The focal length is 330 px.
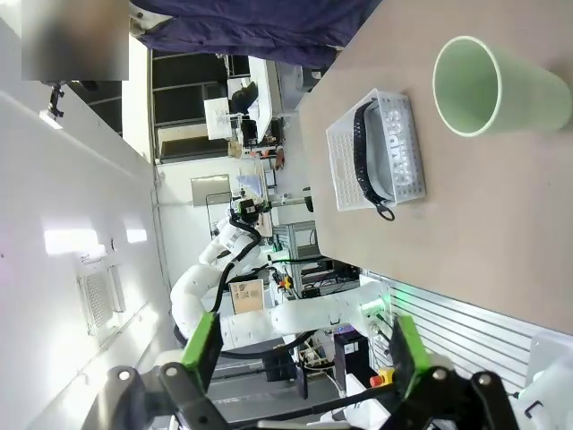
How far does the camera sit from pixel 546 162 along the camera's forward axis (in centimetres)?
30.3

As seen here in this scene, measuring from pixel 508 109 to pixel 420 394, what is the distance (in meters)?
0.220

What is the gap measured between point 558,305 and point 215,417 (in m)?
0.460

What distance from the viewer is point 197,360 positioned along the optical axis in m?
0.100

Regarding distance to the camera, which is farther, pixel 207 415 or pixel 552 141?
pixel 552 141

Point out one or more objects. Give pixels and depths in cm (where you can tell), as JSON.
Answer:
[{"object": "cup", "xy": [491, 84]}, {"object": "basket", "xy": [345, 170]}, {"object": "pouch", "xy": [402, 147], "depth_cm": 56.7}]

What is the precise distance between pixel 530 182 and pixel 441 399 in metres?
0.402

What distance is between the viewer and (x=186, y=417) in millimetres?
78

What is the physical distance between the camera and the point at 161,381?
0.088m

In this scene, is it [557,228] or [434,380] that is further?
[557,228]

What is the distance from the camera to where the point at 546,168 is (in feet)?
1.004

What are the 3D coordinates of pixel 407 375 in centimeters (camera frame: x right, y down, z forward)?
(4.4, 5.3, 10.0)

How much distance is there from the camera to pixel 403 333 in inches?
4.51

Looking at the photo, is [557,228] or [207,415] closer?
[207,415]

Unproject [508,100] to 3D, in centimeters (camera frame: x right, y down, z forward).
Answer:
(16.9, -9.2, 18.9)

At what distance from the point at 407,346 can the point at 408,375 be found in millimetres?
12

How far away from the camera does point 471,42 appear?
204 millimetres

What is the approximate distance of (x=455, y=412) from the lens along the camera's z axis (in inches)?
3.03
